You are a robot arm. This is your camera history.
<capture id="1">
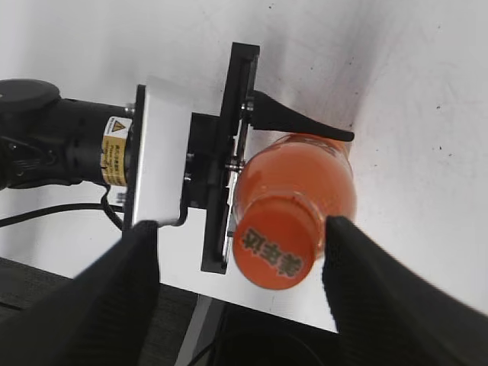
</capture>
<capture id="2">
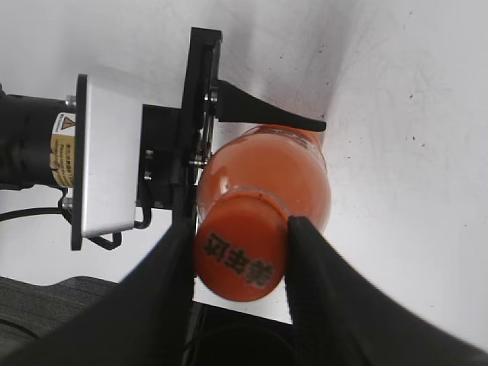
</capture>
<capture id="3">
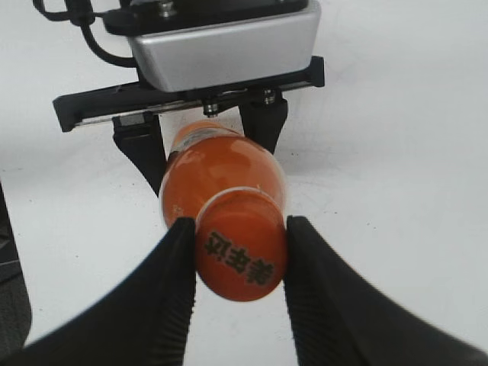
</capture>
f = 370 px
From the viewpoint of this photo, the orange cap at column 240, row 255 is 107 mm away.
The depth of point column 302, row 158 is 360 mm.
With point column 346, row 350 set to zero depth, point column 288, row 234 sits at 51 mm.
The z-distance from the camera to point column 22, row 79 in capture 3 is 305 mm.
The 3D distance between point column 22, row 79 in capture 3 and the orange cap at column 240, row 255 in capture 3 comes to 283 mm.
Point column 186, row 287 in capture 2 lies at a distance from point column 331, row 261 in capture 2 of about 39 mm.
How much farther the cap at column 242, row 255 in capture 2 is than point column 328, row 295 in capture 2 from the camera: 32 mm.
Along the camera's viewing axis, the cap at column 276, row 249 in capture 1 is 124 mm out.
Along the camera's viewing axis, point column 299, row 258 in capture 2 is 99 mm out.
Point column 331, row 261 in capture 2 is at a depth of 90 mm.
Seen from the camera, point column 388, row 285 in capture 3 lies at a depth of 395 mm.
